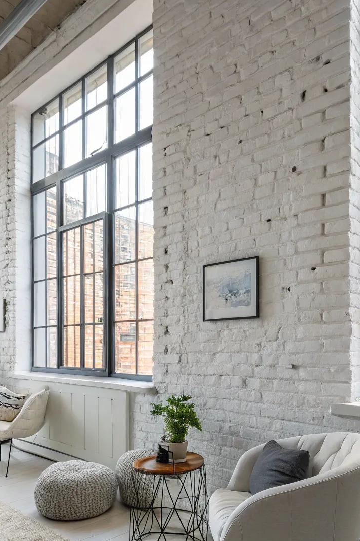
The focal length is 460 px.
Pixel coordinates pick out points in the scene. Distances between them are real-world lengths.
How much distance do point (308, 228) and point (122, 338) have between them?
216 centimetres

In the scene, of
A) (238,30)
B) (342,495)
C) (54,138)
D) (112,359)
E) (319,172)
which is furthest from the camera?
(54,138)

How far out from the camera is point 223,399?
116 inches

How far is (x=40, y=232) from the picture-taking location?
5.45m

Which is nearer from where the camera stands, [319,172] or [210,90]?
[319,172]

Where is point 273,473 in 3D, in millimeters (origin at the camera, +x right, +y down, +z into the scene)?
(416, 910, 2038)

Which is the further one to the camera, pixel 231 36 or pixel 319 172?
pixel 231 36

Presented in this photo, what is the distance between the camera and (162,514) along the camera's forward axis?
9.81 ft

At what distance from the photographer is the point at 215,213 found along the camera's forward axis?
314 cm

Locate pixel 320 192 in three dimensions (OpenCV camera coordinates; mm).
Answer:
(764, -421, 2605)

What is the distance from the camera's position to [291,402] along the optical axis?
2.60 m

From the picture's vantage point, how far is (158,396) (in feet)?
11.1

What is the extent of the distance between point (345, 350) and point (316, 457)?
0.59 metres

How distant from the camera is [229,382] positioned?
9.60 ft

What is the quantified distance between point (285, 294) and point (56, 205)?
3.39m

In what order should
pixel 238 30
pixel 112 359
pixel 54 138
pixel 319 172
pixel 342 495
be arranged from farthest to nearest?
pixel 54 138, pixel 112 359, pixel 238 30, pixel 319 172, pixel 342 495

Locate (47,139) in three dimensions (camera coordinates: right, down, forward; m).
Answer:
(-1.62, -1.58, 5.59)

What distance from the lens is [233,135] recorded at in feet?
10.1

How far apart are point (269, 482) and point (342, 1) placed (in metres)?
2.49

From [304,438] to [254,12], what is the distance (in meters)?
2.56

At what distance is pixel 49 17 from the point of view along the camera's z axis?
190 inches

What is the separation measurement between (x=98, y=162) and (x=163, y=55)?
1.37 meters

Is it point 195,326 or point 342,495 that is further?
point 195,326
